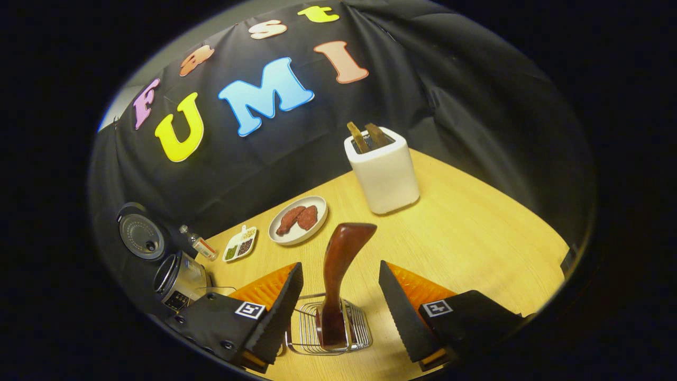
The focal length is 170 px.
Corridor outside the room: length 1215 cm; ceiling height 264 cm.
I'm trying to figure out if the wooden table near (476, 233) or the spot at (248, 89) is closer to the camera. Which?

the wooden table near (476, 233)

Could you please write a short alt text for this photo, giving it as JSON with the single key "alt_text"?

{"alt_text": "Fisheye view of a gripper over a wooden table with a wire basket, a plate of food and a white container, in front of a black curtain with colourful letters."}

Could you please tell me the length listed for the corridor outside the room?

1215 cm

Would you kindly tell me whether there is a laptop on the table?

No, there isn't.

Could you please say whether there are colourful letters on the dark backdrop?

Yes, there are.

